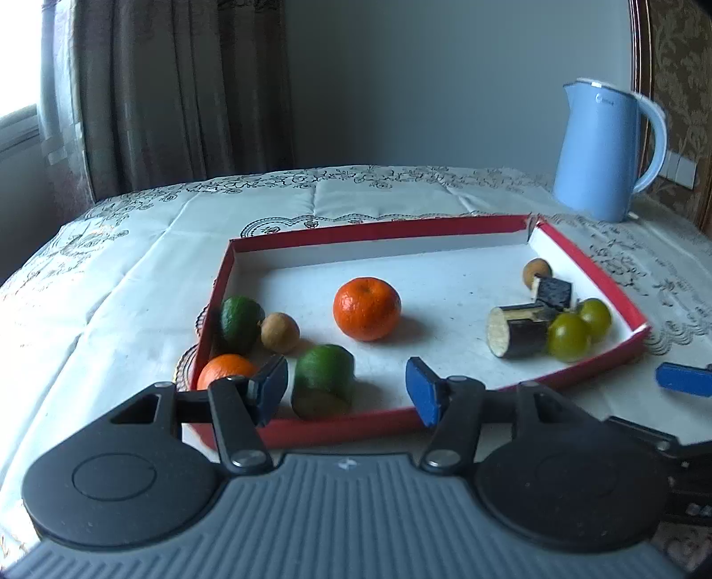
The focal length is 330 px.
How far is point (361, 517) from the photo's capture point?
4.6 cm

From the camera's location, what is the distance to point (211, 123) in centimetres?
80.8

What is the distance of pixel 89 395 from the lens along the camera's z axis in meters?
0.17

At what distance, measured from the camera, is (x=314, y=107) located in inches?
44.21

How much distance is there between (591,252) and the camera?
32.7cm

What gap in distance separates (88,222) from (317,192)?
40.4cm

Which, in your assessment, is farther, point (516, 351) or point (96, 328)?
point (96, 328)

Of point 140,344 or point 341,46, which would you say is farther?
point 341,46

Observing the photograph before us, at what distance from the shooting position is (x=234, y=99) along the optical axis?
0.96 meters

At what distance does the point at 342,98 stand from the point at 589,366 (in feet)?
3.87

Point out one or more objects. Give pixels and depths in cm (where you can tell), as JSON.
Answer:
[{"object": "small brown fruit", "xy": [279, 332], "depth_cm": 20.1}, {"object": "red tray", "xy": [592, 271], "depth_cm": 23.7}, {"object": "cut green fruit", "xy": [323, 377], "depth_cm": 15.8}, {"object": "orange", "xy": [224, 369]}]

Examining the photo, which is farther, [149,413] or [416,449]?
[416,449]

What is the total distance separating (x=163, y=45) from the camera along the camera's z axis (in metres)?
0.57

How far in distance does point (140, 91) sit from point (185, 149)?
223 millimetres

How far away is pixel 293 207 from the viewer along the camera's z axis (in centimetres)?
42.4

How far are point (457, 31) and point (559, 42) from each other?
14.29 inches

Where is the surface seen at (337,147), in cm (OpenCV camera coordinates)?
(-4.1, -51.0, 118.5)

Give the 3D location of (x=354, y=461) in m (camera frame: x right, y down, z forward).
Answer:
(0.001, 0.036, 0.060)
